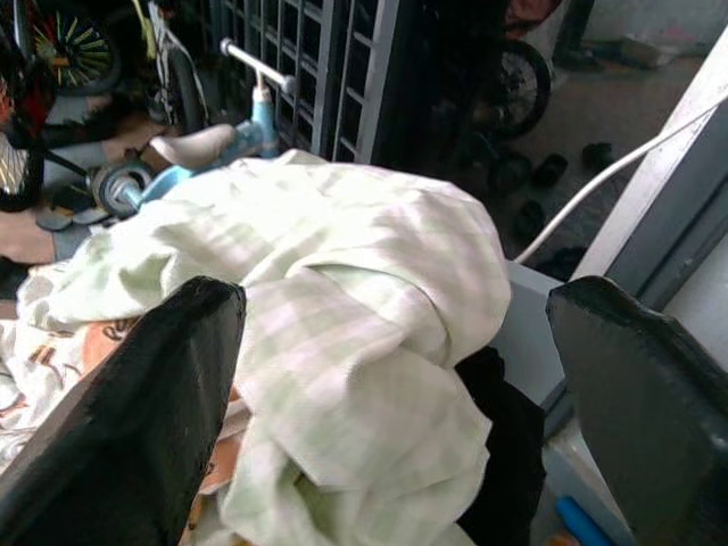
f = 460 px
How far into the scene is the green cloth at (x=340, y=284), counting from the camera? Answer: Measured from the camera, the green cloth at (x=340, y=284) is 8.0 inches away.
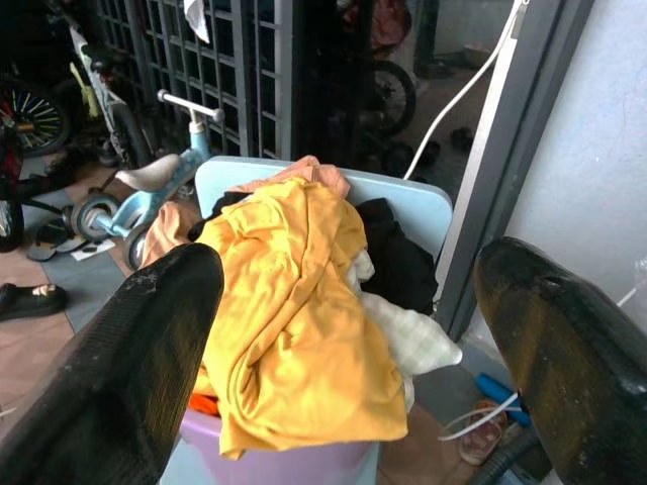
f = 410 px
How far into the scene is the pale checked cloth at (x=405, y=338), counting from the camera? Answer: Measured from the camera, the pale checked cloth at (x=405, y=338) is 15.2 inches away.
